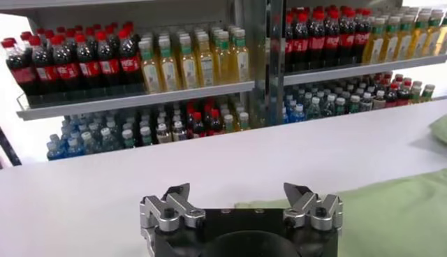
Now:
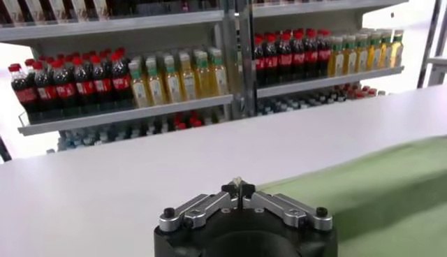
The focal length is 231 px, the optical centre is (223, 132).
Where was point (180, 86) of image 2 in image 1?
[196, 70]
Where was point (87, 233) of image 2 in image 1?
out of view
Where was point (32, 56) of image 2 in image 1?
[29, 29]
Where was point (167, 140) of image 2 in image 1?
[193, 151]
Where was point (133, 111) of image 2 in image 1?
[143, 96]
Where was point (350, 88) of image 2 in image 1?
[382, 77]
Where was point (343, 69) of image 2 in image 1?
[381, 56]
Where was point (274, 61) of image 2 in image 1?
[304, 44]
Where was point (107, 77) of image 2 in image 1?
[115, 58]
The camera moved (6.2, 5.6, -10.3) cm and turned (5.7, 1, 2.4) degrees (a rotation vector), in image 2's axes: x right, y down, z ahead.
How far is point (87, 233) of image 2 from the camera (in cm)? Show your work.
In image 1: out of view, so can't triangulate
Depth ≈ 27.3 cm
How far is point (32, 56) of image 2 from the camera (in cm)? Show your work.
In image 1: (29, 29)
Lens distortion: small
With the camera's turn undone = (29, 29) rotated by (-5.7, -1, -2.4) degrees = (26, 62)
Shift in x = 26 − 32 = -6 px, too small to triangulate
Depth ≈ 117.0 cm
